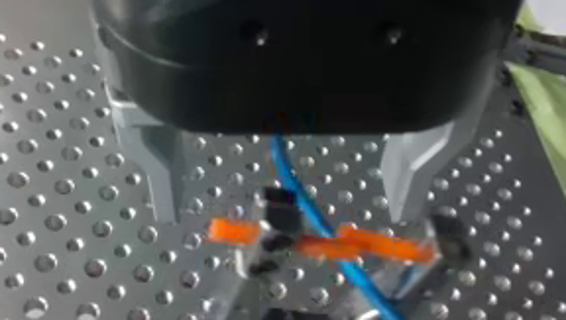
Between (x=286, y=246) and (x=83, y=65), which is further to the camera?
(x=83, y=65)

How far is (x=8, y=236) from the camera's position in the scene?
0.797ft

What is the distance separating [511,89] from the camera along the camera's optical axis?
0.424m

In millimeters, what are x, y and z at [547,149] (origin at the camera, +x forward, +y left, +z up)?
(391, -166, 6)

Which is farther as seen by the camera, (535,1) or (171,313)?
(535,1)

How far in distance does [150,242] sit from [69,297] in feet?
0.139

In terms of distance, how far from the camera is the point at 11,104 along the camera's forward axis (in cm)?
28.7

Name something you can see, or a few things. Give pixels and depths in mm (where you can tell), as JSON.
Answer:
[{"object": "orange-tabbed fork clip", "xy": [384, 248], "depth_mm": 89}, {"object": "blue cable", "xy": [384, 308]}]

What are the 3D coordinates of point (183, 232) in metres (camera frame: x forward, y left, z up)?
(0.270, 0.045, -0.033)

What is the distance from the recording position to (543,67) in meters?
0.455

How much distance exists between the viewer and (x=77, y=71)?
314 mm

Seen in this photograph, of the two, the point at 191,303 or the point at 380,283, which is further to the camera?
the point at 191,303

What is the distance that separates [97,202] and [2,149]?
0.168 feet

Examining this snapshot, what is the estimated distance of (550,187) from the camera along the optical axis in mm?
369

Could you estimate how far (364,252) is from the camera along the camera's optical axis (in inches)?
3.53

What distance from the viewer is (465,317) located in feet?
0.946

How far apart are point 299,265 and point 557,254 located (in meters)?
0.151

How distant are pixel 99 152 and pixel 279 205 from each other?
221 mm
